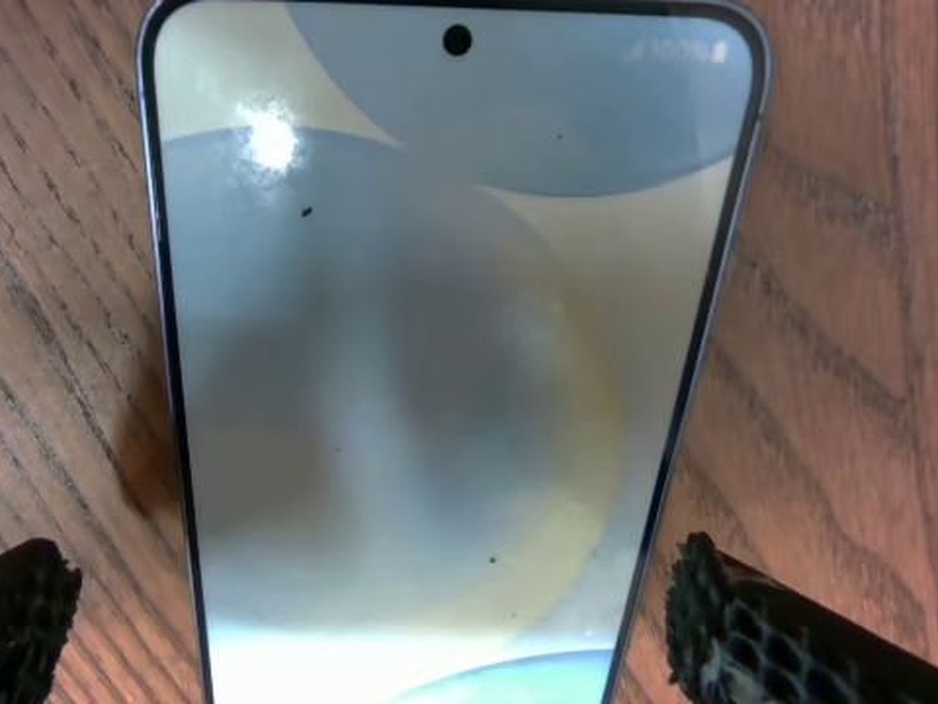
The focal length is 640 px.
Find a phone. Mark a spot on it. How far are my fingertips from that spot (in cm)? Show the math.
Where the fingertips would meet: at (372, 577), depth ≈ 9.5 cm
Phone: at (434, 352), depth ≈ 9.0 cm
Forward = object depth - fingertip depth = 9.0 - 9.5 = -0.5 cm
Right of the fingertips ≈ 0.9 cm
Down from the fingertips ≈ -3.4 cm
Straight-line distance = √(forward² + right² + down²) = √((-0.5)² + 0.9² + (-3.4)²) = 3.6 cm
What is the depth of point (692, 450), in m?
0.11
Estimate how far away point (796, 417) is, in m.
0.11
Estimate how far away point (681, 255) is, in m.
0.09
